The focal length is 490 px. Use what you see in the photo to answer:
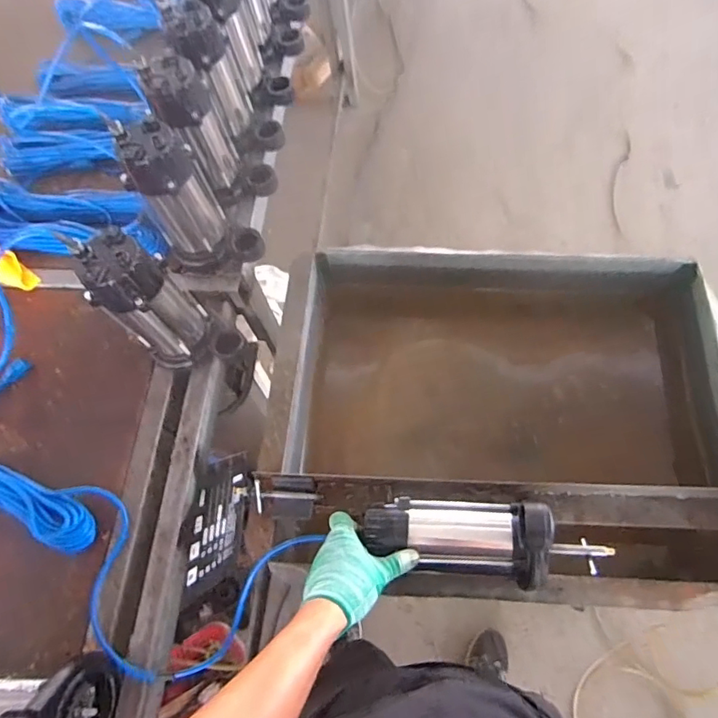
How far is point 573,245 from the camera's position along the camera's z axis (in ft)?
5.82

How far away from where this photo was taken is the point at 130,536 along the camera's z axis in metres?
0.74

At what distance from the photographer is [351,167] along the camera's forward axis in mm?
1970

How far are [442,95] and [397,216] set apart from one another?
2.116ft

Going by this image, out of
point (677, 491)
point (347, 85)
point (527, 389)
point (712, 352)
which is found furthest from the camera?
point (347, 85)

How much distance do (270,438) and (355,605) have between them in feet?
1.10

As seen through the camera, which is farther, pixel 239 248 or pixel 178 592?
pixel 239 248

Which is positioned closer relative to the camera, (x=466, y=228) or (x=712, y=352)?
(x=712, y=352)

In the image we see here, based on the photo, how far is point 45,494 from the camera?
73.8 cm

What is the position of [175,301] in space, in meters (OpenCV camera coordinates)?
(-0.272, -0.082, 0.775)

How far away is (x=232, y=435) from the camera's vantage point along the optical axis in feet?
4.58

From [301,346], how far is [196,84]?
0.44 meters

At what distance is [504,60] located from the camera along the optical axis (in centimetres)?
222.8

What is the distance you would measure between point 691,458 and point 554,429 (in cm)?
23.7

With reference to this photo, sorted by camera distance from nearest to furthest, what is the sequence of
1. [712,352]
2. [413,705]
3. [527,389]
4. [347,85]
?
[413,705], [712,352], [527,389], [347,85]

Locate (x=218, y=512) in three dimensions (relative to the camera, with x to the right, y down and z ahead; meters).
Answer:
(-0.362, 0.405, 1.290)

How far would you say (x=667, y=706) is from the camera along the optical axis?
1104 millimetres

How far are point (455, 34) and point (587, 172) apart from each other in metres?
1.00

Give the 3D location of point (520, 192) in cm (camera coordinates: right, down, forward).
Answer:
(61.1, -62.0, 185.3)

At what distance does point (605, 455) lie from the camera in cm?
91.6

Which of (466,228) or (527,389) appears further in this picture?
(466,228)

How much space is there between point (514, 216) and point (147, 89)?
1362 millimetres

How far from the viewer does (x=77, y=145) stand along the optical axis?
103.2 cm
